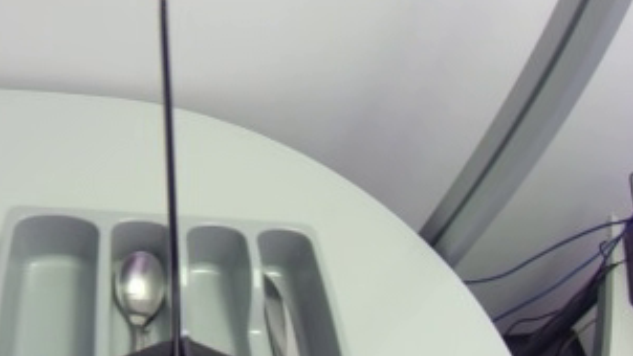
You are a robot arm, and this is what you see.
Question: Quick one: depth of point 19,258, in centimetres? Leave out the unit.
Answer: 34.4

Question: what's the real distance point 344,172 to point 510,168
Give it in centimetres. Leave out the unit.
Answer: 35.6

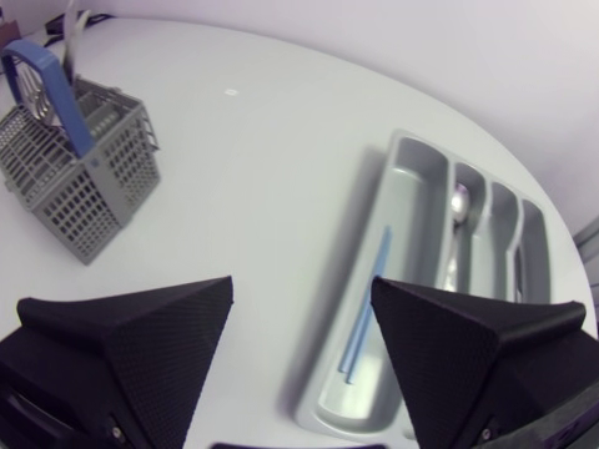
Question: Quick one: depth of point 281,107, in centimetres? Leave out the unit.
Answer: 42.6

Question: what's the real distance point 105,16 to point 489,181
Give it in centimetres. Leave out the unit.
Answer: 123.7

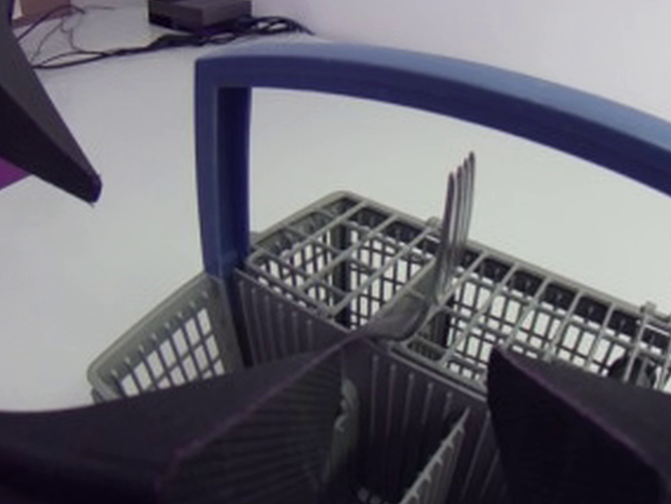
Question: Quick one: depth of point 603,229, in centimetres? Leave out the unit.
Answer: 43.4

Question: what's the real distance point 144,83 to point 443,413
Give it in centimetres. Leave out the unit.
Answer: 72.1

